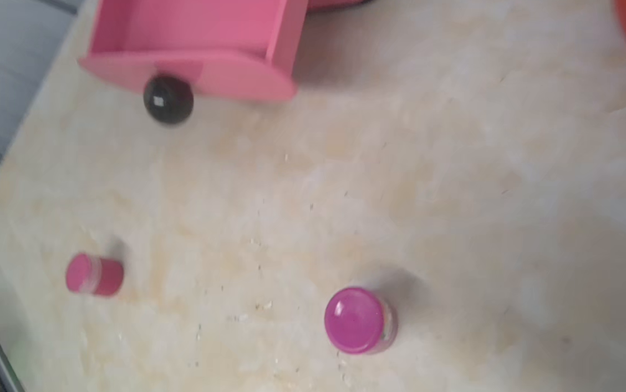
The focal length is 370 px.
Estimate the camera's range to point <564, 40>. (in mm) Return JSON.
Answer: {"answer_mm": 220}
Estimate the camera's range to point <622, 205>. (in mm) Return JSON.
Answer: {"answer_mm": 183}
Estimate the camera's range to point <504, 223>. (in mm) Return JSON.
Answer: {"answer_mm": 203}
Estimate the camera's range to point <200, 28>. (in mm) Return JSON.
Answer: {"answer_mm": 249}
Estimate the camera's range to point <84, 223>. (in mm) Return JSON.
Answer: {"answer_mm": 384}
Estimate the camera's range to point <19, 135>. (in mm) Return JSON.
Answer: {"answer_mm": 515}
